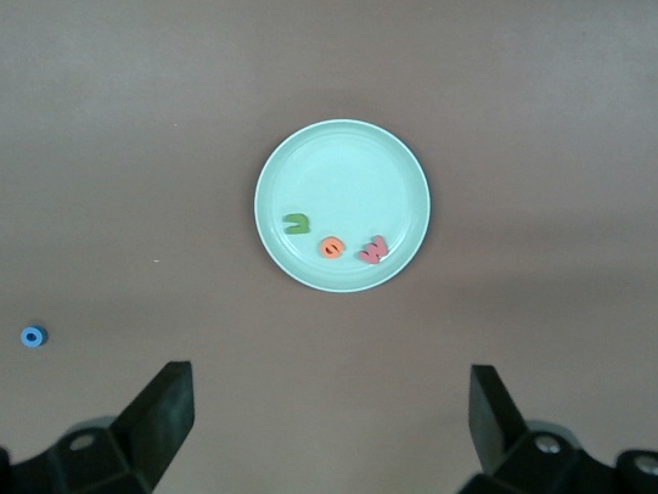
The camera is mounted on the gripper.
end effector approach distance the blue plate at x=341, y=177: 39.4 centimeters.
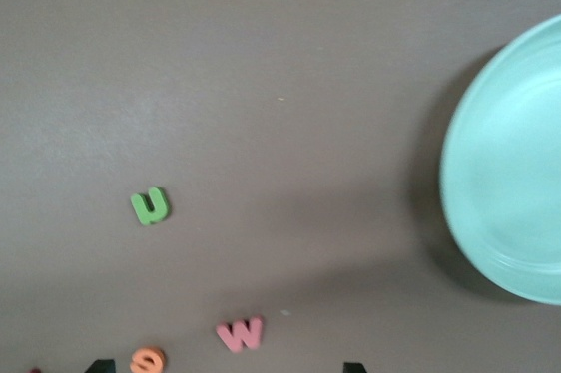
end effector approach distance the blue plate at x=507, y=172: 12.5 centimeters.
